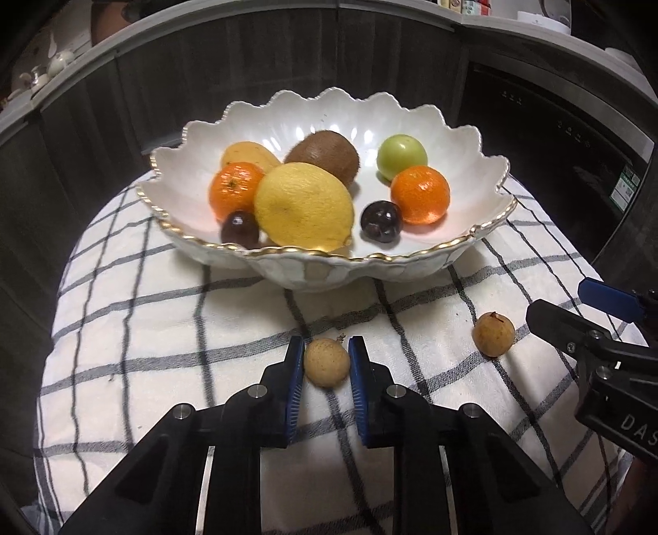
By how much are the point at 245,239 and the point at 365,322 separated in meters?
0.086

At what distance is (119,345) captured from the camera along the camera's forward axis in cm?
12.5

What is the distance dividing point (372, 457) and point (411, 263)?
0.092m

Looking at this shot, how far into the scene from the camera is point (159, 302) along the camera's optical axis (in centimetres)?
14.9

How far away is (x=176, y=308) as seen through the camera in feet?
0.480

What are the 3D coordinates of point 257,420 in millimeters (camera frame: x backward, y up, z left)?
(-66, -42, 21)

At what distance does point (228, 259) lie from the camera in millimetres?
108

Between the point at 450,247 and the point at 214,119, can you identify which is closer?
the point at 450,247

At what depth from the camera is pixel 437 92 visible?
578 millimetres

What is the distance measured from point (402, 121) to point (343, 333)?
0.804ft

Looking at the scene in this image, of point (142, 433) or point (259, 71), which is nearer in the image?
point (142, 433)

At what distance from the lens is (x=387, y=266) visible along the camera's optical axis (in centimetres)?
9.9

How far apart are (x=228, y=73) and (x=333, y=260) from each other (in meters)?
0.685

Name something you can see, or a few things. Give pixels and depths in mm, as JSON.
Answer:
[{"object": "small brown fruit", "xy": [326, 362], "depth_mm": 111}, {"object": "checked cloth", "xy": [144, 329], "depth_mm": 135}]

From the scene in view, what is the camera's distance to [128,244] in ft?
0.610

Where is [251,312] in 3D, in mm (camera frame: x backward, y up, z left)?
(-147, -20, 45)

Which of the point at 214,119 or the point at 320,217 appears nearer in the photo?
the point at 320,217

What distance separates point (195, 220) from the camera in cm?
15.9
